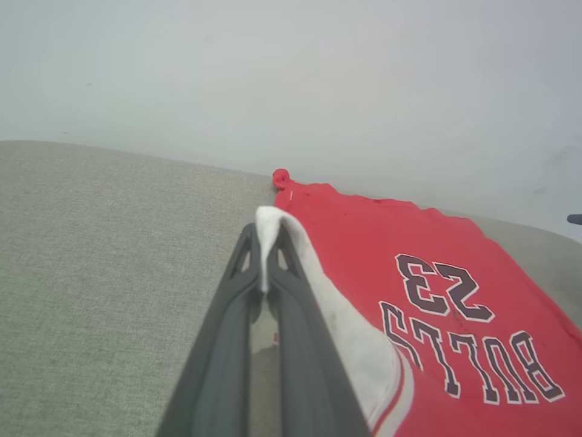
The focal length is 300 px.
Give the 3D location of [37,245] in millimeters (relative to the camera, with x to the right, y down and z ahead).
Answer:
(-218, 24, 242)

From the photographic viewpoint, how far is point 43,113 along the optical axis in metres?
0.545

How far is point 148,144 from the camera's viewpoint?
597 mm

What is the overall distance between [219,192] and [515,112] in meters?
0.658

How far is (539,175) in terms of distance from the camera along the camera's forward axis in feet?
2.392

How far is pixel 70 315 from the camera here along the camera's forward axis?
7.98 inches

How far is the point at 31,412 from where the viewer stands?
0.156 m

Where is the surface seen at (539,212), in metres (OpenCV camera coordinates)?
(0.659, -0.015, 0.793)

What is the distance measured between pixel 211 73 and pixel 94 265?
42.7 cm

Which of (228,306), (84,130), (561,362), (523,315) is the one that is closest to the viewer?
(228,306)

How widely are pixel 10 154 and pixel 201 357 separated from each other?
18.77 inches

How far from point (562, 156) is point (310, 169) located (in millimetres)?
611

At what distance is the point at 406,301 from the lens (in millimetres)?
294

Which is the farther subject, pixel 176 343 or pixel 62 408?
pixel 176 343

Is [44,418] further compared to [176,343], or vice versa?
[176,343]

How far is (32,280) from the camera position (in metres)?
0.215

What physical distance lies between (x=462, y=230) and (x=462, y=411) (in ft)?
0.970

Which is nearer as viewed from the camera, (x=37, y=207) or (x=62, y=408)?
(x=62, y=408)

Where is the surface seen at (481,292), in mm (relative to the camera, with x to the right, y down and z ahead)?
(209, 81, 333)

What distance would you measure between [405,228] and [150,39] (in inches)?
20.70

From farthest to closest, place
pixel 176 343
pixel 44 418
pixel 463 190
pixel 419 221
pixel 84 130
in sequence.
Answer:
pixel 463 190 → pixel 84 130 → pixel 419 221 → pixel 176 343 → pixel 44 418

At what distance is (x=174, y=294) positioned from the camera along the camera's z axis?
23.7cm

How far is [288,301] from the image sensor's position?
72 millimetres
